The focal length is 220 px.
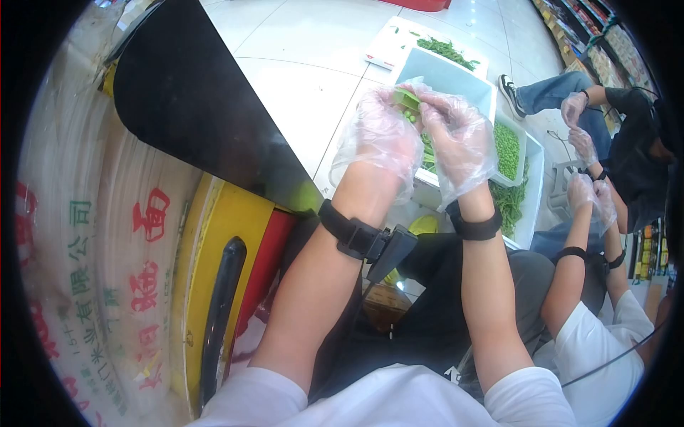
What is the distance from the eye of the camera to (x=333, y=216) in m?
0.219

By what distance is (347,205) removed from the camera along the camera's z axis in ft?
0.695

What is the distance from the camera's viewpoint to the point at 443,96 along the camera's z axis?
199 millimetres

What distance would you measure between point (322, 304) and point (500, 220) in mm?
229

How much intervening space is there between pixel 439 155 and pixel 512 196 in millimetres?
744

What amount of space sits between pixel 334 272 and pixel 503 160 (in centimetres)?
80.2

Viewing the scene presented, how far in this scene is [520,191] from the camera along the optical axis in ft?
2.328

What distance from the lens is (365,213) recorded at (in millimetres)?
211

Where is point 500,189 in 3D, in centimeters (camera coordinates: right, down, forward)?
(60.2, -9.9, 71.1)

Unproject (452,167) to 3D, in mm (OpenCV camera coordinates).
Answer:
(108, -50, 208)

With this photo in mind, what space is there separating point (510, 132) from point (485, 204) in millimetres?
801

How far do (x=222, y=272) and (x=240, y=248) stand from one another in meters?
0.024

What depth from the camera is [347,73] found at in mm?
840

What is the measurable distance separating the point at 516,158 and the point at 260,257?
0.929 meters

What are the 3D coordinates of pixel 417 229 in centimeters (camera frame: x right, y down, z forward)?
(23.8, 5.1, 73.5)

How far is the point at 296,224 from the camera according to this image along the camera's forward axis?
0.304 metres

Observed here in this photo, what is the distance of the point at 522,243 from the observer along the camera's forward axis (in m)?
0.655

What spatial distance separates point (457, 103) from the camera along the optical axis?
0.190m
